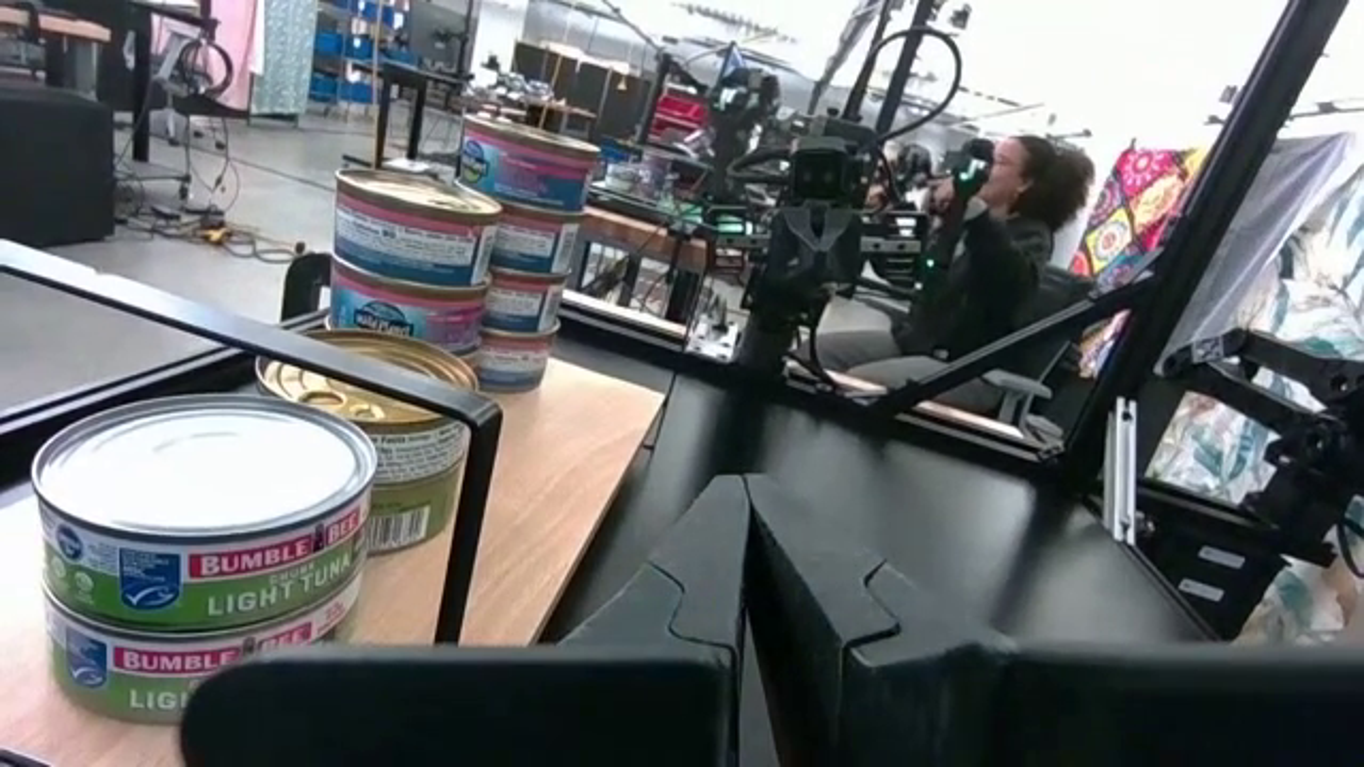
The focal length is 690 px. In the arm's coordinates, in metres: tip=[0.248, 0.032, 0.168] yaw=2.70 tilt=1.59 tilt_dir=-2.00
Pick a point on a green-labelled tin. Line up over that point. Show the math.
Green-labelled tin: pixel (131, 674)
Going straight down, the gripper lands: below the picture
Error right in the picture ~ -0.137 m
Error up in the picture ~ 0.054 m
Picture right, in the arm's axes = (cos(yaw), sin(yaw)) = (cos(2.70), sin(2.70)) = (-0.904, 0.427)
Picture up, in the arm's axes = (-sin(yaw), cos(yaw)) = (-0.427, -0.904)
Move = error right * picture right + error up * picture up = -0.137 * (-0.904, 0.427) + 0.054 * (-0.427, -0.904) = (0.101, -0.107) m
Goal = tip + move = (0.248, 0.032) + (0.101, -0.107) = (0.349, -0.075) m
Distance to move = sqrt(0.101**2 + (-0.107)**2) = 0.147 m
Lined up before the move (within 0.02 m)? 0.147 >= 0.02, so no
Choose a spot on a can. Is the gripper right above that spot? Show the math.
Can: pixel (201, 488)
Going straight down, the gripper lands: below the picture
Error right in the picture ~ -0.134 m
Error up in the picture ~ 0.075 m
Picture right, in the arm's axes = (cos(yaw), sin(yaw)) = (cos(2.70), sin(2.70)) = (-0.904, 0.427)
Picture up, in the arm's axes = (-sin(yaw), cos(yaw)) = (-0.427, -0.904)
Move = error right * picture right + error up * picture up = -0.134 * (-0.904, 0.427) + 0.075 * (-0.427, -0.904) = (0.089, -0.125) m
Goal = tip + move = (0.248, 0.032) + (0.089, -0.125) = (0.337, -0.093) m
Distance to move = sqrt(0.089**2 + (-0.125)**2) = 0.153 m
Lined up (within 0.02 m)? 0.153 >= 0.02, so no
